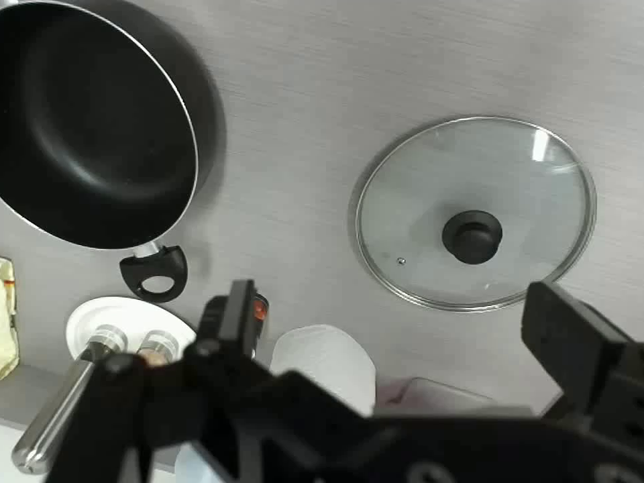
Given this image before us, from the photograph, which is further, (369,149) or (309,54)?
(369,149)

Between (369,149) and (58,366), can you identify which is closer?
(369,149)

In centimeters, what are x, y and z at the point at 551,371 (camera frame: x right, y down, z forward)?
(6.7, 3.8, 14.9)

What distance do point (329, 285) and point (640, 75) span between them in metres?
0.389

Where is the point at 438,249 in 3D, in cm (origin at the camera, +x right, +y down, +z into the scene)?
(13.7, 1.0, 58.8)

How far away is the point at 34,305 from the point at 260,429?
2.582ft

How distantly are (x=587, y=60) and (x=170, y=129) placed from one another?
1.373 ft

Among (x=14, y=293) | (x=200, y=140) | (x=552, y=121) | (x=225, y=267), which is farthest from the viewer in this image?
(x=14, y=293)

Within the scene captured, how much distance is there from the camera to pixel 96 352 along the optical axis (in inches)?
27.70

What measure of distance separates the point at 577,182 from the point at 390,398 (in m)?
0.399

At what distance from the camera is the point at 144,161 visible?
56.4cm

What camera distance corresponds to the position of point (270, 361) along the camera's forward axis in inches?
28.74

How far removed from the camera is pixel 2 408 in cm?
77.5

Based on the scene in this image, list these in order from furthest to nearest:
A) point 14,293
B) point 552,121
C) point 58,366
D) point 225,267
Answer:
point 58,366 → point 14,293 → point 225,267 → point 552,121

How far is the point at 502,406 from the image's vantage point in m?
0.711

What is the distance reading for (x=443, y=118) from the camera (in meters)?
0.504

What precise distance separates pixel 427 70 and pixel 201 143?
0.228 meters

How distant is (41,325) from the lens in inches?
30.18

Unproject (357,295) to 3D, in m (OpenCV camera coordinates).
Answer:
(0.046, 0.070, 0.641)

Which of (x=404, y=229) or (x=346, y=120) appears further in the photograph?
(x=404, y=229)

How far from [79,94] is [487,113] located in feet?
1.425

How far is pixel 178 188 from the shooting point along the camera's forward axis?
1.806ft

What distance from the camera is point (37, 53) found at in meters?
0.505
